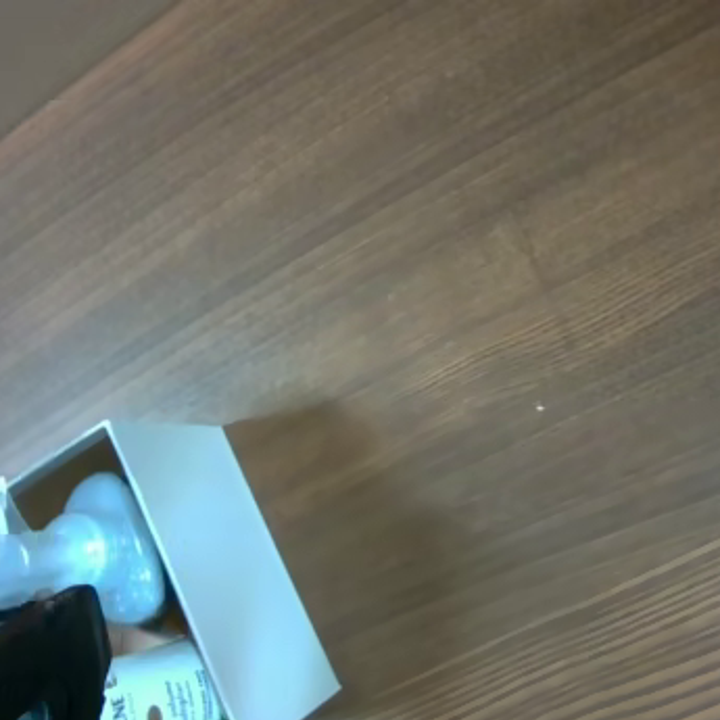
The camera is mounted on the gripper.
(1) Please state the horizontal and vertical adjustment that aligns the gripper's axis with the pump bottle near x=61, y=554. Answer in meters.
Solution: Left: 0.178 meters and down: 0.132 meters
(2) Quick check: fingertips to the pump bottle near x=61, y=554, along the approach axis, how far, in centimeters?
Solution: Approx. 17.2 centimeters
